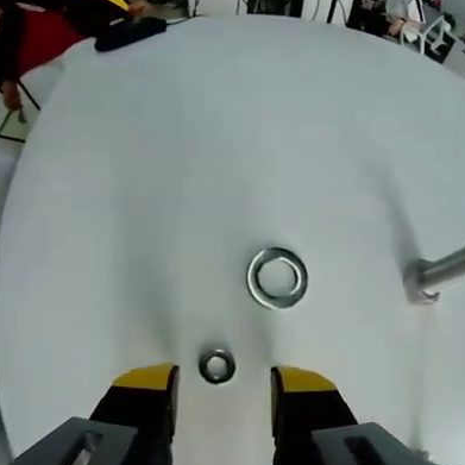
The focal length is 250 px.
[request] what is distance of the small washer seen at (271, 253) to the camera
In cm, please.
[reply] The small washer seen at (271, 253) is at a depth of 13.8 cm.
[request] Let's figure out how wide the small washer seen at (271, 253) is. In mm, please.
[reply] Measured across, the small washer seen at (271, 253) comes to 33 mm.
